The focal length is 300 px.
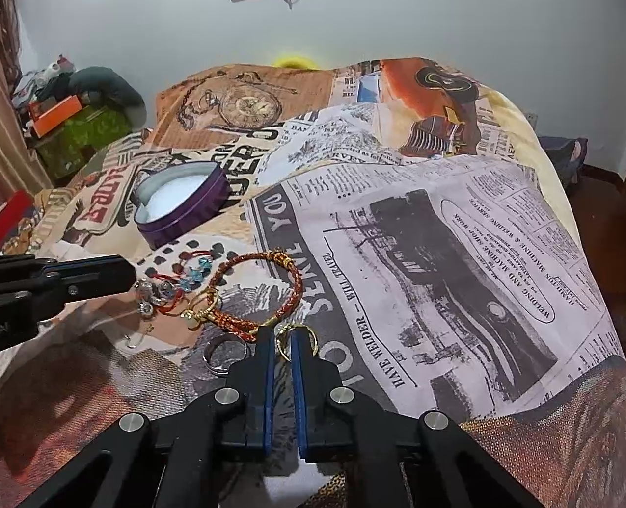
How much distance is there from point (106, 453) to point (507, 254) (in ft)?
0.809

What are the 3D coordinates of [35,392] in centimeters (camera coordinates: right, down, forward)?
(-14.9, 7.6, 10.0)

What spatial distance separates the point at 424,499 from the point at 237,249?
17.4 cm

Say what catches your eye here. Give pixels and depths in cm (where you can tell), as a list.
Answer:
- silver ring [224,352]
- bedcover [434,257]: 19.4 cm
- gold ring [313,339]

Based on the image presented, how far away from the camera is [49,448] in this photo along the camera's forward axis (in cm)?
7.6

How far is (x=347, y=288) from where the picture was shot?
164 millimetres

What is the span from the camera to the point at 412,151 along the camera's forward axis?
32.4 centimetres

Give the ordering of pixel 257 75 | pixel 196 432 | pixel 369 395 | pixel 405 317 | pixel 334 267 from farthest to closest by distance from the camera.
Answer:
pixel 257 75
pixel 334 267
pixel 405 317
pixel 369 395
pixel 196 432

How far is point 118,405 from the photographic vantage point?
101 millimetres

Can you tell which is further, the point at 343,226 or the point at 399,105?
the point at 399,105

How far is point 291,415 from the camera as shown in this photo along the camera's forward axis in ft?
0.341

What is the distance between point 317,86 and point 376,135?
1.243ft

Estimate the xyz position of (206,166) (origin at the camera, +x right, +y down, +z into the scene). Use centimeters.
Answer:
(-10.6, -9.0, 28.8)

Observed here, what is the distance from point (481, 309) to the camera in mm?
158

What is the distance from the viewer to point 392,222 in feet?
0.731

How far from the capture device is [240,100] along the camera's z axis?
566 mm

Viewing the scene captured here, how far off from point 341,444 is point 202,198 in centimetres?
24.6

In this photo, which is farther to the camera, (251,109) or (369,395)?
(251,109)
